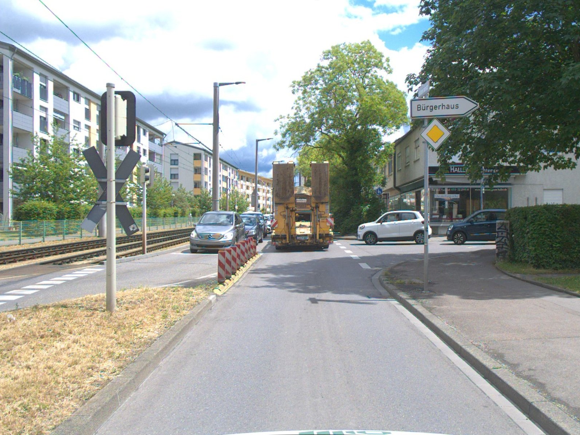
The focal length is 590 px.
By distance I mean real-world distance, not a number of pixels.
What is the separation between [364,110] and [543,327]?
30994 millimetres

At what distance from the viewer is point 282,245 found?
23.6 meters

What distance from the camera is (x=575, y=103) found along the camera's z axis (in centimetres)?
1493

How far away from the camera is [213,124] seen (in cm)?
3876

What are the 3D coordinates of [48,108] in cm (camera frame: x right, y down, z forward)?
(-2173, -932, 5363)

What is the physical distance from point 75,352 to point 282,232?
17.5m

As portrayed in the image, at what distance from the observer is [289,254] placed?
22839mm

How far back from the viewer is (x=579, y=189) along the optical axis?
113 ft

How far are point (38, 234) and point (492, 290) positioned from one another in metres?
25.7

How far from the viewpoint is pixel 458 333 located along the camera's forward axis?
7.08m

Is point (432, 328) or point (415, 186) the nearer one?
point (432, 328)

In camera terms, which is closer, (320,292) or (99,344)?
(99,344)

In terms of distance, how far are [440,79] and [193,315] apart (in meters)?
12.1

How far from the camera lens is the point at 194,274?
48.2ft

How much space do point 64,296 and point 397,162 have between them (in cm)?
3711

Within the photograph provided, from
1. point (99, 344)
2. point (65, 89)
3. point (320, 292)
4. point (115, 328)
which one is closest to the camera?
point (99, 344)

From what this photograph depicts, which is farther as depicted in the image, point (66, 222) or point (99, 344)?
point (66, 222)

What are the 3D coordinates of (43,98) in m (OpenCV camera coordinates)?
(-21.89, -10.13, 53.00)

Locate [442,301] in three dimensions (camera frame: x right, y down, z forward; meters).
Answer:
(2.56, 1.35, 9.76)

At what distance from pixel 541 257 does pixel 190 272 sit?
338 inches

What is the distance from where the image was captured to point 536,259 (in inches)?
526

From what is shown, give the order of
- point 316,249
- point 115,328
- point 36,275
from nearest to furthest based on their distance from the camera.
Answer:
point 115,328
point 36,275
point 316,249

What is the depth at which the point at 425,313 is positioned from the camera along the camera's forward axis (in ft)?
28.7
